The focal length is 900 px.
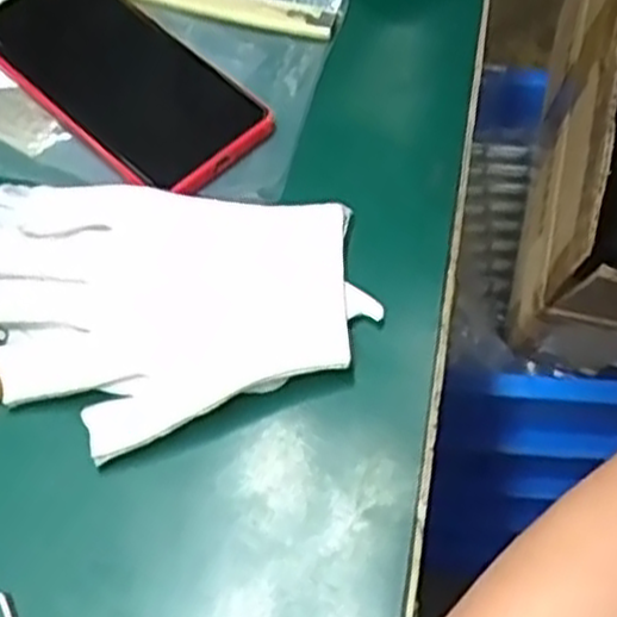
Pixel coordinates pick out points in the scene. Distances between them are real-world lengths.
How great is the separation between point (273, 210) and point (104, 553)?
0.161 metres

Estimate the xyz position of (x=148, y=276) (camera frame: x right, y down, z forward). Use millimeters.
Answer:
(-70, -14, 392)

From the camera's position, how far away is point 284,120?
452mm

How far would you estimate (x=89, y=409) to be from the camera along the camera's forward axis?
0.367 meters

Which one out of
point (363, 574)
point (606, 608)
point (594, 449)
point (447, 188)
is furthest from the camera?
point (594, 449)

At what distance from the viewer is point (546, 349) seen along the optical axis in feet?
2.115

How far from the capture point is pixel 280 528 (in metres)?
0.347

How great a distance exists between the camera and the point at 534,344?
0.636 meters

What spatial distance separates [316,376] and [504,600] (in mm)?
118

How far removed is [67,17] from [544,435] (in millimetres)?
453

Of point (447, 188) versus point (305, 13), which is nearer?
point (447, 188)

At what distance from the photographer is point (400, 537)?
34.2 cm

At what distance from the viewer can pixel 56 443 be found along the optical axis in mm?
366

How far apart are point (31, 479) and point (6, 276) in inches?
3.73

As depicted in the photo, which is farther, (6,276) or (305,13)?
(305,13)

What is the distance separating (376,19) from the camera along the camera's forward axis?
1.639ft

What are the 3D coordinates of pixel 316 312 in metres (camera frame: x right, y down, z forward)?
(0.003, 0.002, 0.386)

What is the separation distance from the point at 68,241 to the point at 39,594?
0.154 metres

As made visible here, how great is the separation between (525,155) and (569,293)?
0.833 feet

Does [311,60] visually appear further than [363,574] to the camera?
Yes

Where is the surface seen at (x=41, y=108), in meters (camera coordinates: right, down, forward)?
(-0.135, -0.101, 0.453)

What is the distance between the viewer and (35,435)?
369mm

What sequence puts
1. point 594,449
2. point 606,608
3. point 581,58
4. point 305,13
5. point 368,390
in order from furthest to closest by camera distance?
1. point 594,449
2. point 581,58
3. point 305,13
4. point 368,390
5. point 606,608
